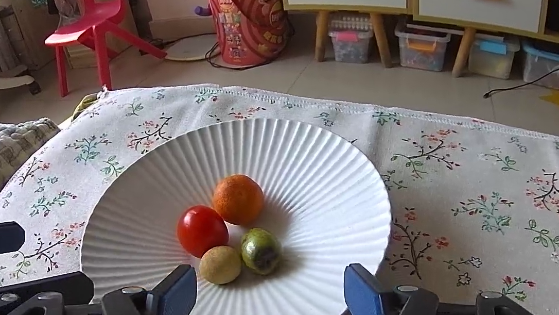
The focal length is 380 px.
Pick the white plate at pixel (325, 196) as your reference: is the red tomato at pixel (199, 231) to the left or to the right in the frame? Left.
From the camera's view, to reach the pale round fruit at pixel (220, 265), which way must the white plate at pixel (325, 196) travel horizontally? Left.
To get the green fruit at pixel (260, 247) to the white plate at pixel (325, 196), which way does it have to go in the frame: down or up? Up.
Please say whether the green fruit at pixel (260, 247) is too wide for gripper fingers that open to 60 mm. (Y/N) N.
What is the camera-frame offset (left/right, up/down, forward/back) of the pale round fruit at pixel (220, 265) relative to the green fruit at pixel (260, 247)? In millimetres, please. Left by 25 mm, down by 12 mm and forward by 1 mm.
